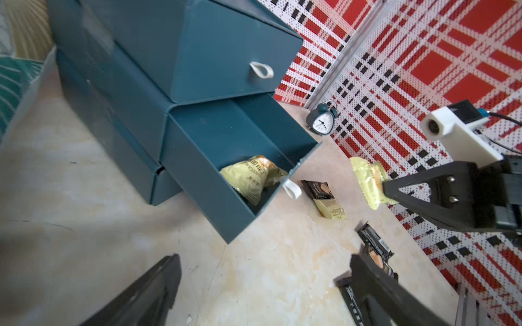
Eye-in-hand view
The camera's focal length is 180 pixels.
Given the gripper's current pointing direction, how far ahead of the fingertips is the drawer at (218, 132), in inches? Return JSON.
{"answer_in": 7.6}
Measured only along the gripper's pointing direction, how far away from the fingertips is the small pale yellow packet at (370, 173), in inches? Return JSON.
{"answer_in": 4.2}
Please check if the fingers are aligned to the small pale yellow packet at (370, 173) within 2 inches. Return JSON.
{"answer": false}
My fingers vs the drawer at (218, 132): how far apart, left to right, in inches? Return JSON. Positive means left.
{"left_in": 2.6}
